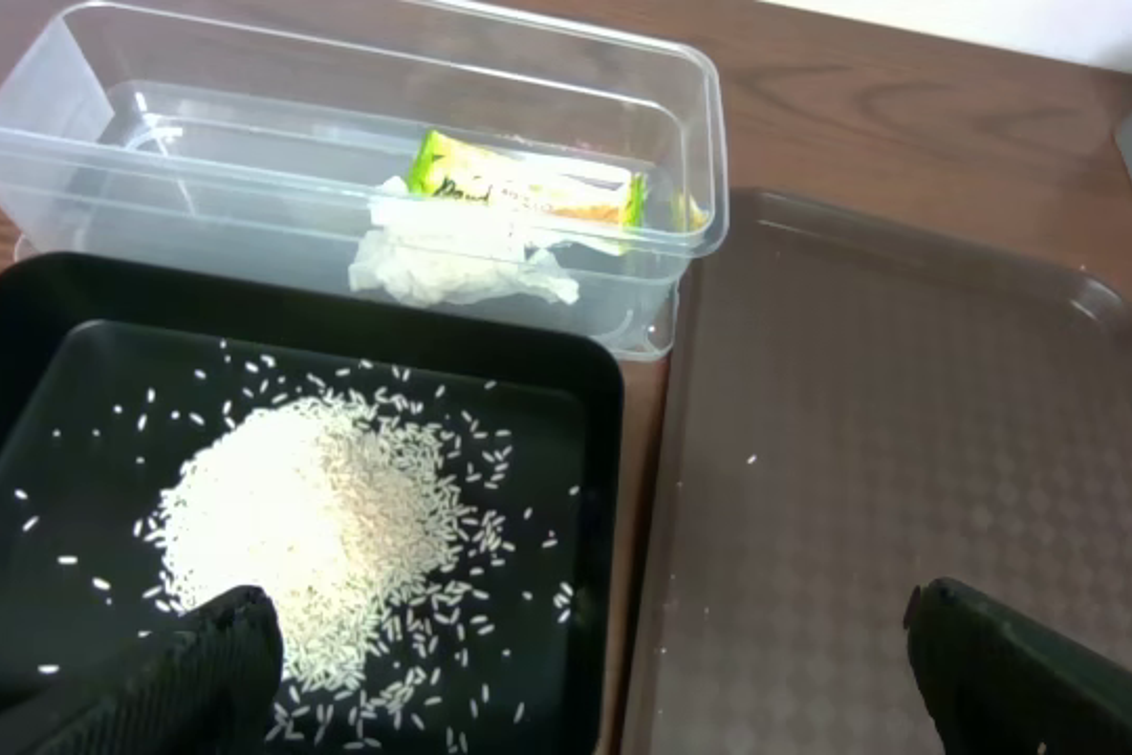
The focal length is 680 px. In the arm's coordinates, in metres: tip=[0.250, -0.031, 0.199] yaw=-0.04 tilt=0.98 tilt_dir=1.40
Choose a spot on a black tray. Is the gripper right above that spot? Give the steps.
Black tray: at (89, 332)
Where the gripper would land: (487, 710)
Offset right in the image ≈ -0.200 m
Offset up in the image ≈ 0.156 m
Image right, in the arm's axes = (cos(yaw), sin(yaw)) = (cos(-0.04), sin(-0.04)) = (0.999, -0.040)
Image up, in the arm's axes = (-sin(yaw), cos(yaw)) = (0.040, 0.999)
Move = offset right × image right + offset up × image up = -0.200 × (0.999, -0.040) + 0.156 × (0.040, 0.999) = (-0.194, 0.164) m
Goal = tip + move = (0.250, -0.031) + (-0.194, 0.164) = (0.056, 0.133) m
Length of the move = √((-0.194)² + 0.164²) = 0.254 m
Lined up (within 0.02 m)? 0.254 ≥ 0.02, so no
